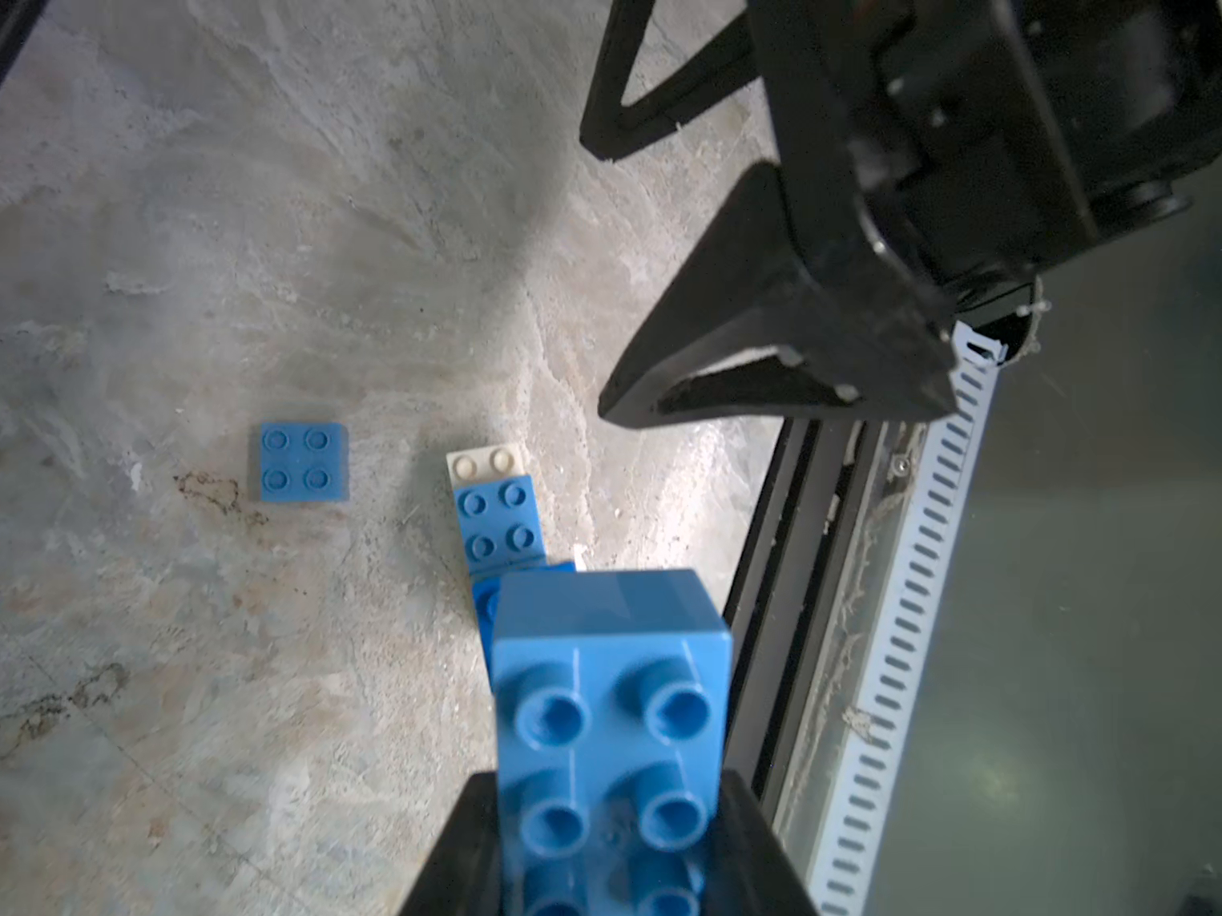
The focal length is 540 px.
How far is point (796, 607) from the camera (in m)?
0.306
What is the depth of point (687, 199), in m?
0.310
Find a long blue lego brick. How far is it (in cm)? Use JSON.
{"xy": [494, 509], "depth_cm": 22.3}
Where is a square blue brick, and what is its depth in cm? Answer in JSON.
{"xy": [302, 458], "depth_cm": 23.3}
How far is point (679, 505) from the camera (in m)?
0.295
